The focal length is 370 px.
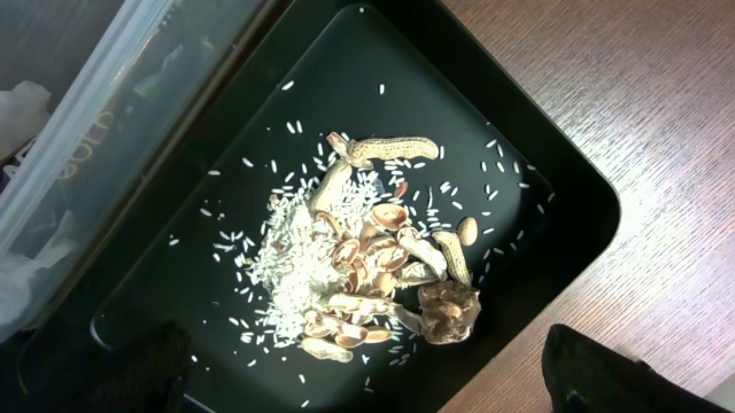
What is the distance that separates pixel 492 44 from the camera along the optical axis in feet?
0.660

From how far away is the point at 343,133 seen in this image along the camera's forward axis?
0.674 ft

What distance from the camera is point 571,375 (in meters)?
0.082

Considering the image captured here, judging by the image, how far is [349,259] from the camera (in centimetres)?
21.2

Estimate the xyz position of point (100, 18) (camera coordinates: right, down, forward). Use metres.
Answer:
(-0.132, -0.094, 0.185)

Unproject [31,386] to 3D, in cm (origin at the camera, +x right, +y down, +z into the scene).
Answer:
(-16.5, 9.0, 18.4)

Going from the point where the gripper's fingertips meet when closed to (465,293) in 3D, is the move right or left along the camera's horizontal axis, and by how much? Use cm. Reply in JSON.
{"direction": "right", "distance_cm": 5.8}

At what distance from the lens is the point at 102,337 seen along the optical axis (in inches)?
8.86

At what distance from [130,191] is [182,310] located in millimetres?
80

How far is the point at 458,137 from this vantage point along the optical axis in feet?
0.687

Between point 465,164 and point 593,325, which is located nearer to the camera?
point 465,164

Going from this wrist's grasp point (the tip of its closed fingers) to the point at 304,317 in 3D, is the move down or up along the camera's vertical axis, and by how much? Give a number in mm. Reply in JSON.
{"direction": "down", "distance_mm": 32}

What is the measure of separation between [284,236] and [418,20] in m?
0.133

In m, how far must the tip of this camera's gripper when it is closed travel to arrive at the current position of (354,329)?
0.137

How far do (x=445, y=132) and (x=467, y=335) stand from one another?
11.6 cm

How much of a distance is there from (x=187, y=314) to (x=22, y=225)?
0.129 meters

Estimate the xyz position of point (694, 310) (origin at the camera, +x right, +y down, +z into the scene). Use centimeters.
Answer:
(22.2, 7.1, 24.9)

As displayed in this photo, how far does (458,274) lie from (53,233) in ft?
0.643

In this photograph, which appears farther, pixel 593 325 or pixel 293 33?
pixel 593 325

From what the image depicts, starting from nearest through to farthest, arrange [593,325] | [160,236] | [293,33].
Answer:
[293,33] → [160,236] → [593,325]

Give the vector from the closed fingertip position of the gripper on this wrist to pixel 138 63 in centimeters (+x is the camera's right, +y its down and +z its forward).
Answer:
(-6.5, -7.6, 1.2)

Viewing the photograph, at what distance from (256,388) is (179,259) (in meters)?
0.097

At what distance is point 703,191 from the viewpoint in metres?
0.229

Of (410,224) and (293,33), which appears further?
(410,224)

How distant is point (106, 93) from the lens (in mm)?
103

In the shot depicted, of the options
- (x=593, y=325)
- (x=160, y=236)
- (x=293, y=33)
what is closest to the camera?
(x=293, y=33)

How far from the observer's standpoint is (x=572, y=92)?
8.27 inches
